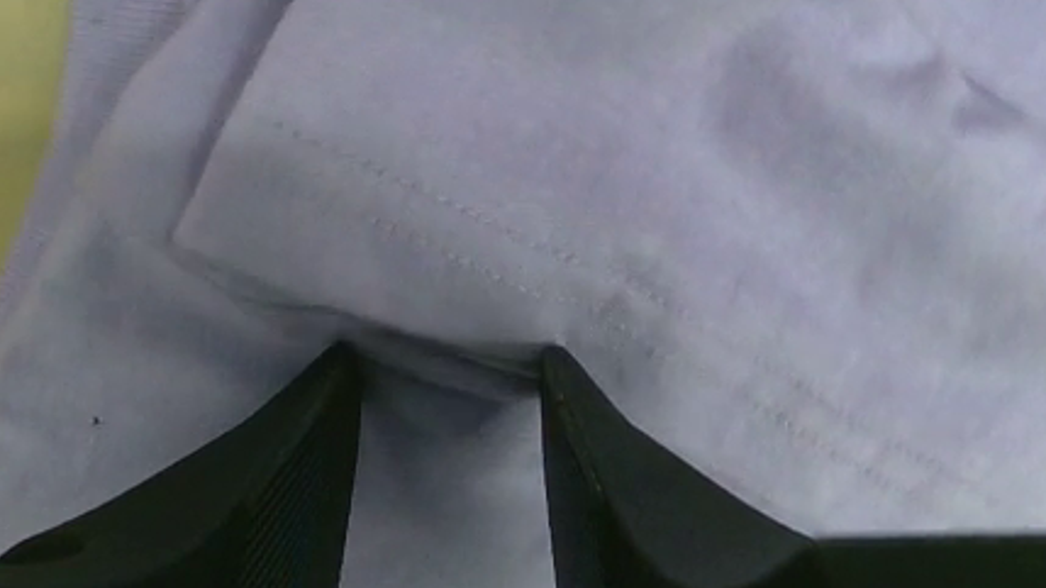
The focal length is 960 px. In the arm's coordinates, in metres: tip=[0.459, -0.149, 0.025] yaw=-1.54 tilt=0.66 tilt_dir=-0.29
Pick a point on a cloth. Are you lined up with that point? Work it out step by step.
Cloth: pixel (752, 28)
Where the gripper would land if lowered vertically: (442, 367)
Offset right in the image: about 0.049 m
Offset up in the image: about 0.051 m
Image right, in the arm's axes = (cos(yaw), sin(yaw)) = (cos(-1.54), sin(-1.54)) = (0.031, -1.000)
Image up, in the arm's axes = (-sin(yaw), cos(yaw)) = (1.000, 0.031)
Move = offset right * image right + offset up * image up = 0.049 * (0.031, -1.000) + 0.051 * (1.000, 0.031) = (0.053, -0.047) m
Target = tip + move = (0.459, -0.149) + (0.053, -0.047) = (0.512, -0.196) m
Distance to move = sqrt(0.053^2 + (-0.047)^2) = 0.071 m
Lined up (within 0.02 m)? 0.071 >= 0.02, so no
